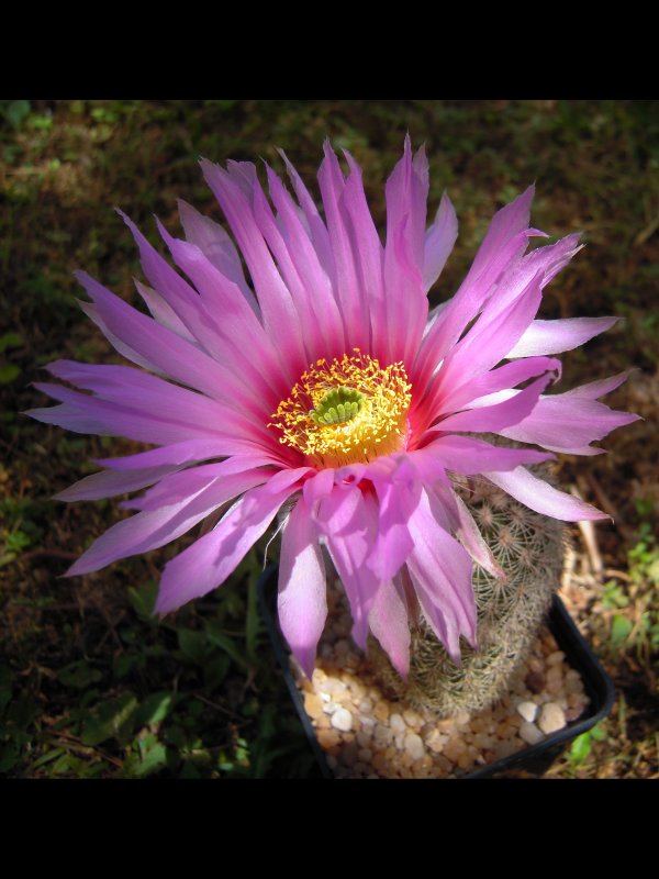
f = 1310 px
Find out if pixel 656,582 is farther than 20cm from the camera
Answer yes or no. yes
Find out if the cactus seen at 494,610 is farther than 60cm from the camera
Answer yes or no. no
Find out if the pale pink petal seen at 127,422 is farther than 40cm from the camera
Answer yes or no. no
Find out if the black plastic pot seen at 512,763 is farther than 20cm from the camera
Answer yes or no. yes
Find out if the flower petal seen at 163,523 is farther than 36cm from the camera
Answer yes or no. no
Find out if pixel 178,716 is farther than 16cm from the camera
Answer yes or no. yes
